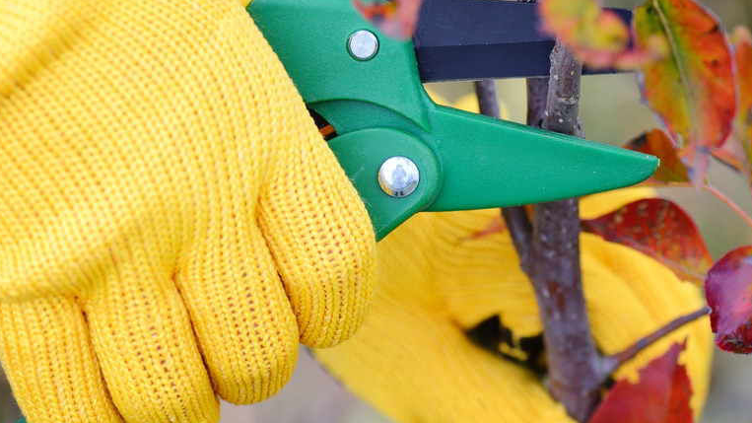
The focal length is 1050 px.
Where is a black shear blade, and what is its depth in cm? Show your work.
Position in the image: (483, 41)
Edge pixels: (412, 38), (628, 22)
Size in the image = √((628 − 412)² + (38 − 22)²) = 217 px
Actual size ≈ 6.2 cm
Depth = focal length × actual size / size in the image = 1050 × 6.2 / 217 = 30.0 cm
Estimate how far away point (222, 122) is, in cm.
27.7
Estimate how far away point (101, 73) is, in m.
0.276
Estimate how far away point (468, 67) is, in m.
0.302
